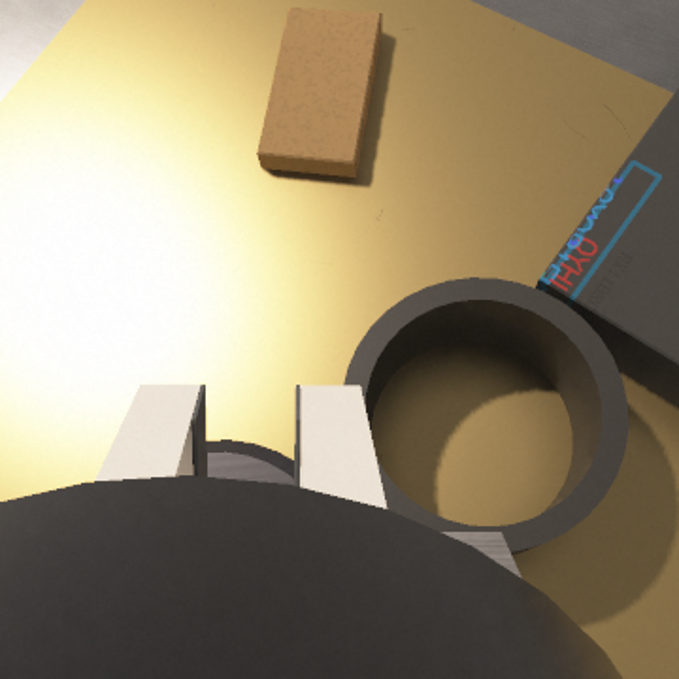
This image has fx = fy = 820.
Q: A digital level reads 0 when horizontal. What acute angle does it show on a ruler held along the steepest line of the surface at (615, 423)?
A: 0 deg
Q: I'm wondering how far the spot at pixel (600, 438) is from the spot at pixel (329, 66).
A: 20 cm
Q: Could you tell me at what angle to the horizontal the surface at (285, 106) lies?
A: 0 deg
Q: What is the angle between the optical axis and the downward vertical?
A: 18 deg
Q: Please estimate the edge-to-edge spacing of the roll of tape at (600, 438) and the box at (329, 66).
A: 7 cm
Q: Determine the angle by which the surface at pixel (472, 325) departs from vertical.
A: 0 deg
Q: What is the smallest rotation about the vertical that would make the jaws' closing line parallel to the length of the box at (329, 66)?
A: 80 deg
